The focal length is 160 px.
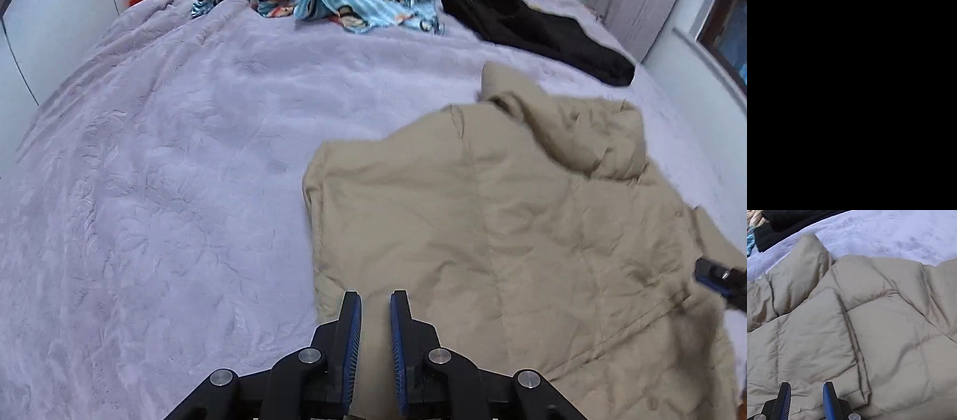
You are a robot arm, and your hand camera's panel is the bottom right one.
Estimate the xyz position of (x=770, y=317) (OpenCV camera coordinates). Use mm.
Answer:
(-126, 0, 233)

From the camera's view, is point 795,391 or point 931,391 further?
point 795,391

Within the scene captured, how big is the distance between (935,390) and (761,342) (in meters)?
0.206

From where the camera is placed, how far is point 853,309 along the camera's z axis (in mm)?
190

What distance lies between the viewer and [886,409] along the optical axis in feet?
0.403

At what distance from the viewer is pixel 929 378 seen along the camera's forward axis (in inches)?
4.88

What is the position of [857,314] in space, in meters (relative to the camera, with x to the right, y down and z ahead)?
(0.007, 0.000, 0.184)

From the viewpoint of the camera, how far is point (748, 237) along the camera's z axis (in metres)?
0.492

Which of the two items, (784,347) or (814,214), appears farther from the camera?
(814,214)

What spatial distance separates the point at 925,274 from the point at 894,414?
0.502 ft

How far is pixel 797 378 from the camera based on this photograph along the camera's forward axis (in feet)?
0.502

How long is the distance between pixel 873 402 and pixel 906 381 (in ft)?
0.119

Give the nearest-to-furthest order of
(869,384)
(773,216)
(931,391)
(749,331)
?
(931,391)
(869,384)
(749,331)
(773,216)

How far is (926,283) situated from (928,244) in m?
0.108

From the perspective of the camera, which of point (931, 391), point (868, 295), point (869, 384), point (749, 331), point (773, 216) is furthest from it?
point (773, 216)

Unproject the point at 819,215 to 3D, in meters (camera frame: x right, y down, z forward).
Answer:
(-0.067, -0.287, 0.395)

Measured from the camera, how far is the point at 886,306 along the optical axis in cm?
17.5

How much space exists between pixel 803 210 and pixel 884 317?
43.5 centimetres

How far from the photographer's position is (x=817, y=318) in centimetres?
18.0

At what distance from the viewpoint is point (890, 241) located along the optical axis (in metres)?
0.261

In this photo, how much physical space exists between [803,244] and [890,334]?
0.179 meters

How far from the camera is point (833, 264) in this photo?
0.228 metres

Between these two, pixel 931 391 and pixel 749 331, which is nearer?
pixel 931 391
